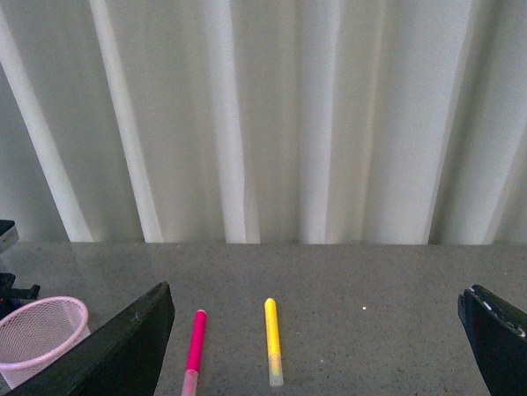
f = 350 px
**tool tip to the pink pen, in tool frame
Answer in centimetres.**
11.4 centimeters left, 28.3 centimeters down and 21.8 centimeters forward in the gripper frame.

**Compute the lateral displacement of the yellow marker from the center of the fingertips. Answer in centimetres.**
2.0 centimeters left, approximately.

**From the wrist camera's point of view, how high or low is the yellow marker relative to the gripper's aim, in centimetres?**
Move 28.3 centimeters down.

